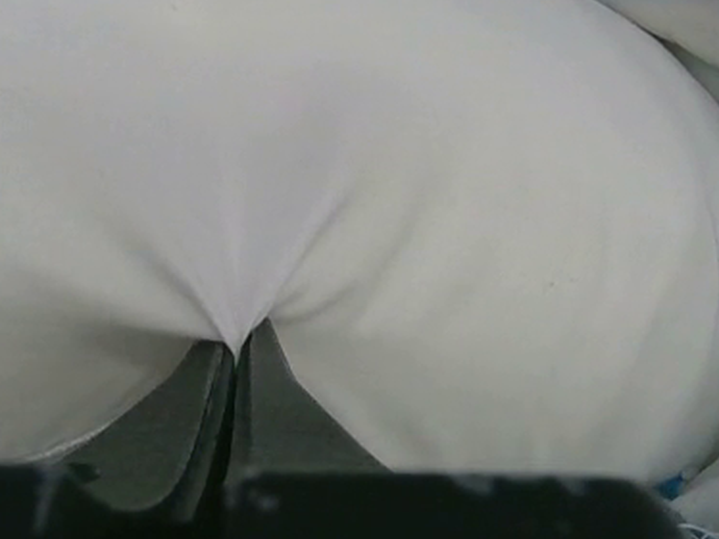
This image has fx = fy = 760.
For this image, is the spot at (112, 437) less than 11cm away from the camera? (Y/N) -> Y
